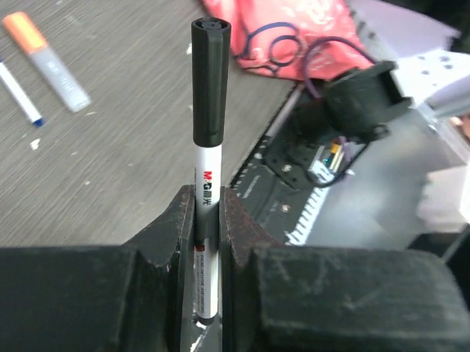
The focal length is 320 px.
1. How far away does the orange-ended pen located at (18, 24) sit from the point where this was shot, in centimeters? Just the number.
32.2
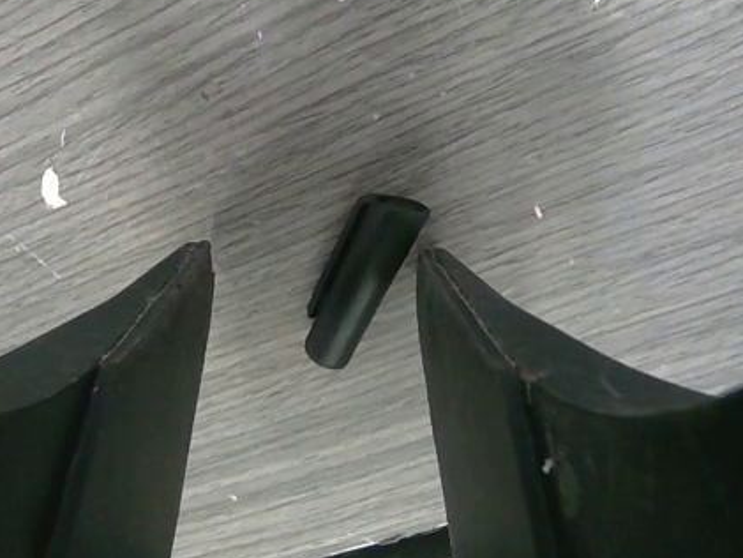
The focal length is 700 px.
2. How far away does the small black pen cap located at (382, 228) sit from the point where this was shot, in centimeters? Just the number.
14.2
